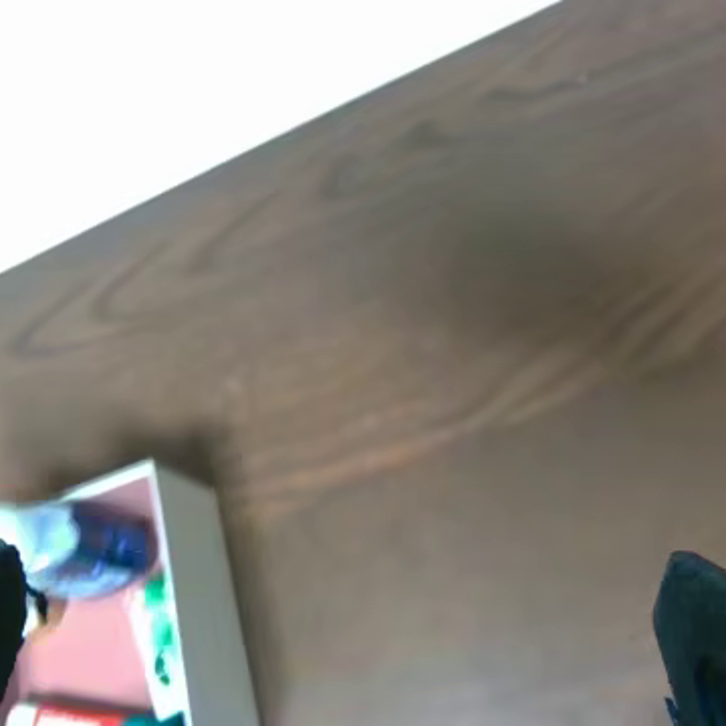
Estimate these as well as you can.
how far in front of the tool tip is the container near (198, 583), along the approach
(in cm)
24.9
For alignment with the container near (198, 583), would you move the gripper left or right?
left
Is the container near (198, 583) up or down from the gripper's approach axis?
down
